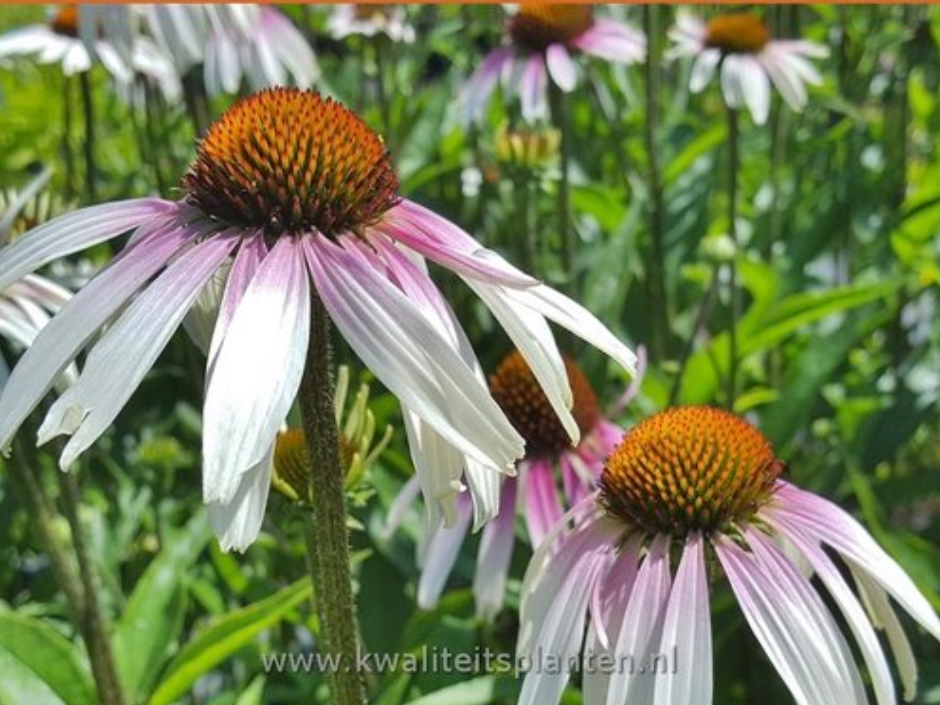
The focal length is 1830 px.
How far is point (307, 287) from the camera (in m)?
0.277
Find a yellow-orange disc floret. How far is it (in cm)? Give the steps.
Position in the image: (292, 165)
Edges: (198, 158), (397, 175)
Size in pixels = sqrt((397 - 198)**2 + (175 - 158)**2) = 200 px
Physical size ~ 3.2 cm
Distance = focal length * physical size / size in pixels = 1830 * 3.2 / 200 = 29.3 cm
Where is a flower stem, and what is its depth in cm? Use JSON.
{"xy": [340, 599], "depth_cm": 29.7}
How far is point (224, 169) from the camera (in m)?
0.292
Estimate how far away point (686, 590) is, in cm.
30.4
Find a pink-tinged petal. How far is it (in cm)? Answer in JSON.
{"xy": [685, 688], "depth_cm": 29.2}
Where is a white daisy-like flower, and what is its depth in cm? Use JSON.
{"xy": [289, 264], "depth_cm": 28.1}
